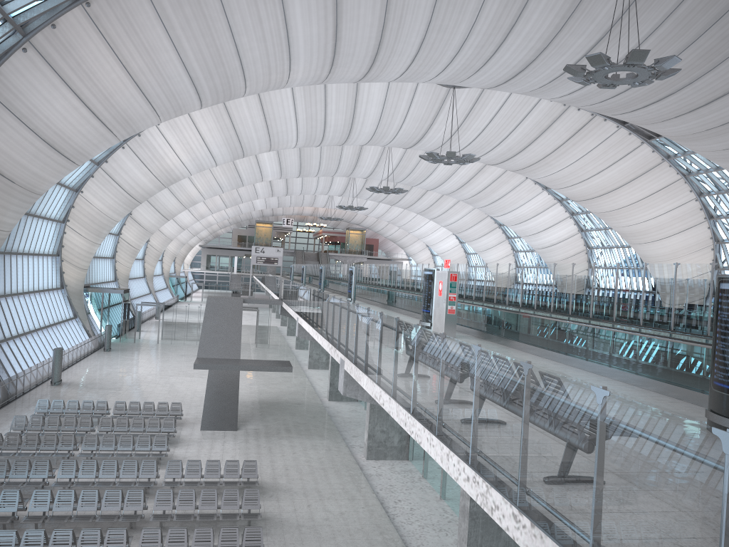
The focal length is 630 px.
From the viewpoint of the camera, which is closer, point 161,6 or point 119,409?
point 161,6

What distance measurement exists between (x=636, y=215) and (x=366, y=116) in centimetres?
2386

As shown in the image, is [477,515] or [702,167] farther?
[702,167]

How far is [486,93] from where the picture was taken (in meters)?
42.7

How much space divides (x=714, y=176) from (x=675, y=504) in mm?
48546

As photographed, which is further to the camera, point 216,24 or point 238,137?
point 238,137

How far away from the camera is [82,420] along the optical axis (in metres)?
22.3

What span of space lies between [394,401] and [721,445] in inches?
228

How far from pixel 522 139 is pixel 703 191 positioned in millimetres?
14149

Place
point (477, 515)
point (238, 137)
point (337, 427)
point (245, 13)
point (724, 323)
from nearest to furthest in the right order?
point (724, 323) → point (477, 515) → point (245, 13) → point (337, 427) → point (238, 137)

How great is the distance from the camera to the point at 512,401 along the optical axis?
4764mm

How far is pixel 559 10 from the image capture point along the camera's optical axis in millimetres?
26329

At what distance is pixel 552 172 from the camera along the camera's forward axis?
50753mm

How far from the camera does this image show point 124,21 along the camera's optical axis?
2259cm

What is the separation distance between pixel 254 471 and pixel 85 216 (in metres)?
30.1

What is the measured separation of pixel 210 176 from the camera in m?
60.6

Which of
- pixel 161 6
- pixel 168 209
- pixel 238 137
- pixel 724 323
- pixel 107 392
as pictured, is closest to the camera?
pixel 724 323

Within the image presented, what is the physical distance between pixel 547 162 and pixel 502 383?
1862 inches

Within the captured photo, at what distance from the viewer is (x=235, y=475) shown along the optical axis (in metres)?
18.3

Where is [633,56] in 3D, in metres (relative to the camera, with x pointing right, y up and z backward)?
(8.89, 7.17, -20.89)

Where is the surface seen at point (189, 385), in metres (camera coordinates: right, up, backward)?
(-9.30, -5.97, -33.60)

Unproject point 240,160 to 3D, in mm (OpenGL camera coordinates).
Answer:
(-11749, 10733, -60052)

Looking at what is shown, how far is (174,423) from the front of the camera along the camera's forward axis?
75.1ft
